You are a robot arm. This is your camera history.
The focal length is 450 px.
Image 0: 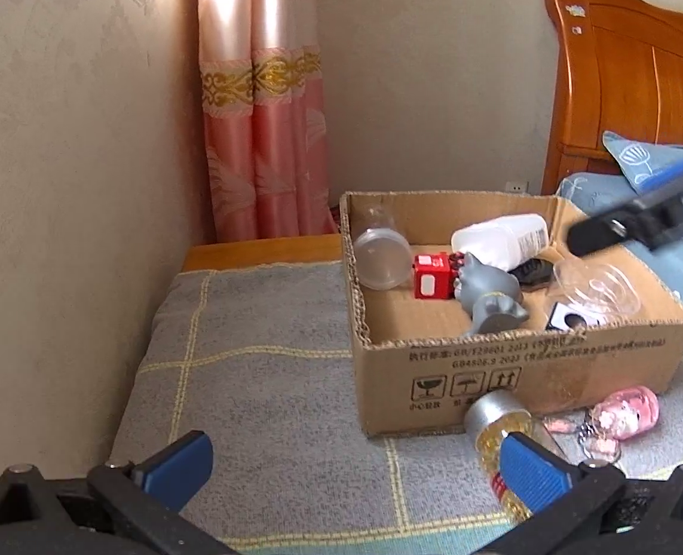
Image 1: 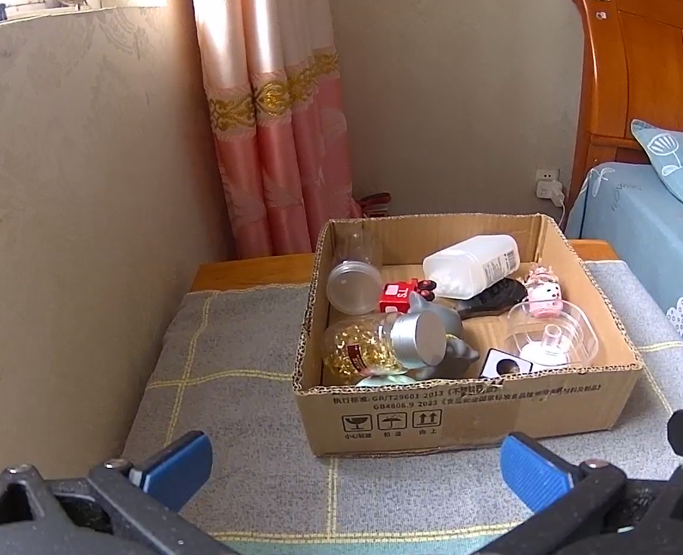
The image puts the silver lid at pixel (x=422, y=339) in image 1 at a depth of 0.296 m.
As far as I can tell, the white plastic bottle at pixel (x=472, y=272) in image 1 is 0.406 m from the camera.
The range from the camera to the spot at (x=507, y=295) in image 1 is 0.421 m.
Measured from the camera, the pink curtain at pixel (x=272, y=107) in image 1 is 0.588 m away.
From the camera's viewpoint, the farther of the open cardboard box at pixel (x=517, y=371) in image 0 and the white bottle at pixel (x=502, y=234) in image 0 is the white bottle.
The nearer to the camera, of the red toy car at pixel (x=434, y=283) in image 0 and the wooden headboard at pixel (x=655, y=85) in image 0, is the red toy car.
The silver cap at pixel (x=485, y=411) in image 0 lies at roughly 0.244 m from the camera.
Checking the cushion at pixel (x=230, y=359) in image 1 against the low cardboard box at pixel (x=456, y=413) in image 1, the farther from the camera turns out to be the cushion.
